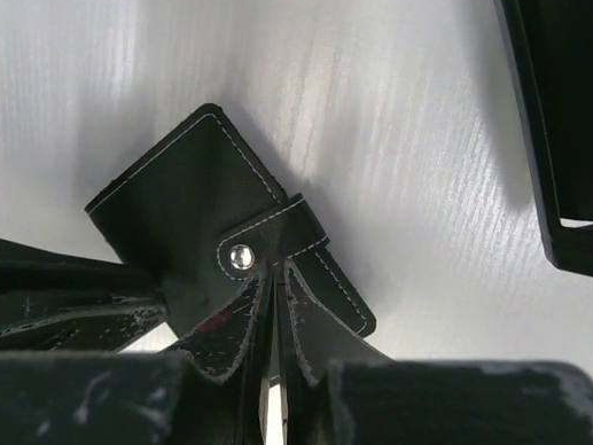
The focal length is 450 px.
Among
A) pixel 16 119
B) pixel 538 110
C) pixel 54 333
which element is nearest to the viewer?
pixel 538 110

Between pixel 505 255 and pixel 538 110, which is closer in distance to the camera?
pixel 538 110

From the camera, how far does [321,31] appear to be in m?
0.154

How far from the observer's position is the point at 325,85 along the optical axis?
0.524 feet

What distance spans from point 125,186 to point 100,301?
0.048 meters

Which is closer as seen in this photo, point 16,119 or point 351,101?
point 351,101

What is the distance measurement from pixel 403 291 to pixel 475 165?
2.20 inches

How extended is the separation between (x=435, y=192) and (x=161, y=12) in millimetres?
121

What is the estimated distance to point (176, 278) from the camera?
0.607 feet

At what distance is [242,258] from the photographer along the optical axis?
0.570 feet

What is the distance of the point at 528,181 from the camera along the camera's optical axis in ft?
0.514

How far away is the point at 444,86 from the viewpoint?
15.2 centimetres

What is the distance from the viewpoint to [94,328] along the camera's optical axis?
0.155m

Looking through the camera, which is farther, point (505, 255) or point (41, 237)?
point (41, 237)

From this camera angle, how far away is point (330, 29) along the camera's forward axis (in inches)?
6.03

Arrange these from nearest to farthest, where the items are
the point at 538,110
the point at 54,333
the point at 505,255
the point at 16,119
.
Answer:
the point at 538,110
the point at 54,333
the point at 505,255
the point at 16,119

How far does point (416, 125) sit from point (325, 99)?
1.33 inches

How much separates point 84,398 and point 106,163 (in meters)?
0.174

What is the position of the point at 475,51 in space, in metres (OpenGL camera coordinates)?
(0.059, 0.057, -0.147)

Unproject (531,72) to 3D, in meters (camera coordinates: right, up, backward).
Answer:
(0.062, 0.040, -0.118)

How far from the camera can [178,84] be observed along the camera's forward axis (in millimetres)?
170

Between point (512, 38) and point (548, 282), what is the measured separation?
0.304 ft

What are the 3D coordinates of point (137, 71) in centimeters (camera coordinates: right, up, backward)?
(-6.2, 5.9, -17.2)
